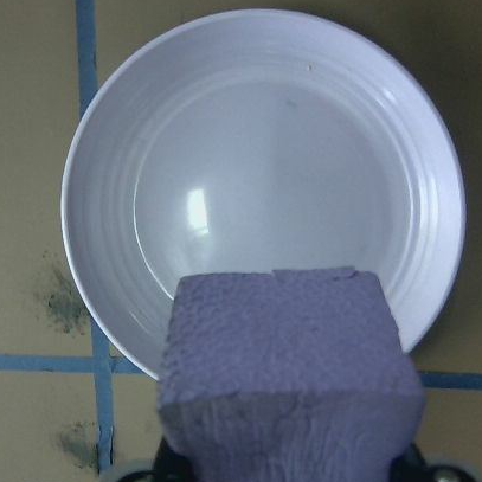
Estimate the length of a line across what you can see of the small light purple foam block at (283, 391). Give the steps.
Actual size ≈ 5.8 cm
Opposite edges: (159, 391), (423, 391)
Size in the image = 423 - 159 = 264 px
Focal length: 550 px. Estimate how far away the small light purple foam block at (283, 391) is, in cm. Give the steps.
Depth = focal length * actual size / size in the image = 550 * 5.8 / 264 = 12.1 cm
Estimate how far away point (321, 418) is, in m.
0.12
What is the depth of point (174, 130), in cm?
28.3
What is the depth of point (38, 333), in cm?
31.9
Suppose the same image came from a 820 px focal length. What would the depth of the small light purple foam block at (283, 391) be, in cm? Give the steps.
Depth = focal length * actual size / size in the image = 820 * 5.8 / 264 = 18.0 cm
